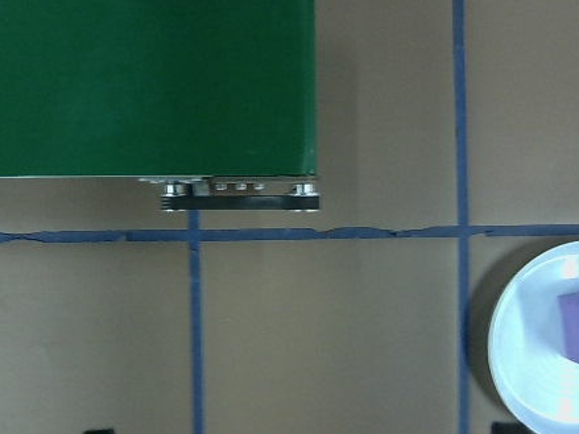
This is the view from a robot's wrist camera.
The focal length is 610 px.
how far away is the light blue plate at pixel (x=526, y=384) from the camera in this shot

Relative to the camera, the light blue plate at pixel (x=526, y=384) sits at a depth of 56.8 cm.

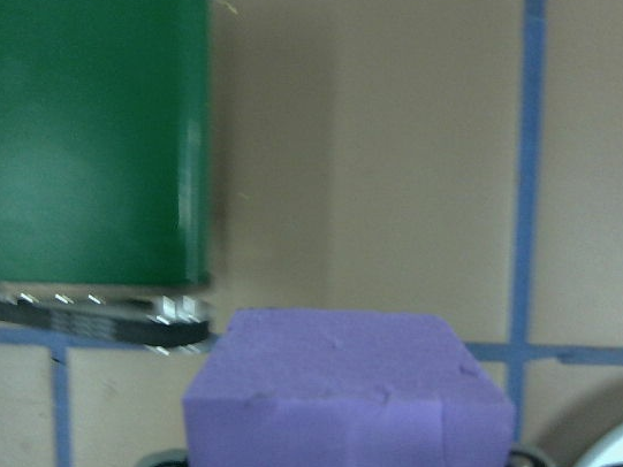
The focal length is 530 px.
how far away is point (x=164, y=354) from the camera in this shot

Relative to the camera, point (x=164, y=354) sits at a depth of 28.8 cm.

